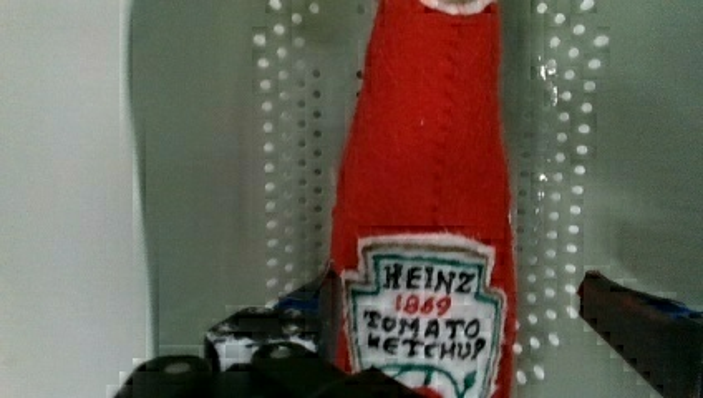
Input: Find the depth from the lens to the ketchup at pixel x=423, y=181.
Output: I'd say 16.0 centimeters.
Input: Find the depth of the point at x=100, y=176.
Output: I'd say 19.8 centimeters.
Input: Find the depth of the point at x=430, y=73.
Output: I'd say 16.1 centimeters.
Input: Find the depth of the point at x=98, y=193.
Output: I'd say 19.7 centimeters.
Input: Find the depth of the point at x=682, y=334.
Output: I'd say 12.0 centimeters.
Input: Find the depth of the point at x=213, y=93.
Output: I'd say 19.7 centimeters.
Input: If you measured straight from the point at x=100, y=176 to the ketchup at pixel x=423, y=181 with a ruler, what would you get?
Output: I'd say 12.5 centimeters.
